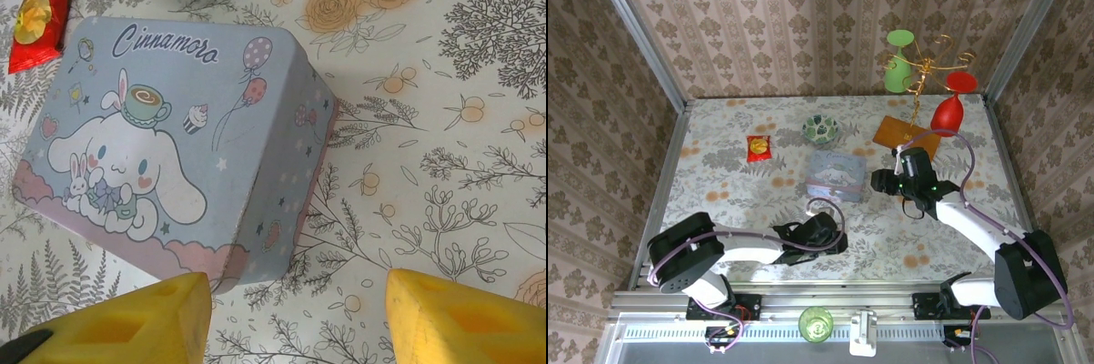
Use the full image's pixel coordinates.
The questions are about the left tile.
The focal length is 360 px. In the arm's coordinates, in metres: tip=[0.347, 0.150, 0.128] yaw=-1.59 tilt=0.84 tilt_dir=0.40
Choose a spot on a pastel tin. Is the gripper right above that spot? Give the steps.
Pastel tin: at (173, 135)
Spot straight below the gripper: (383, 276)
Offset right in the image ≈ -0.083 m
Offset up in the image ≈ 0.069 m
Image right, in the arm's axes = (cos(yaw), sin(yaw)) = (cos(-1.59), sin(-1.59)) = (-0.019, -1.000)
Image up, in the arm's axes = (-sin(yaw), cos(yaw)) = (1.000, -0.019)
Move = offset right × image right + offset up × image up = -0.083 × (-0.019, -1.000) + 0.069 × (1.000, -0.019) = (0.071, 0.082) m
Target = tip + move = (0.347, 0.150) + (0.071, 0.082) = (0.418, 0.232) m
Distance to move = √(0.071² + 0.082²) = 0.108 m
Lined up (within 0.02 m)? 0.108 ≥ 0.02, so no
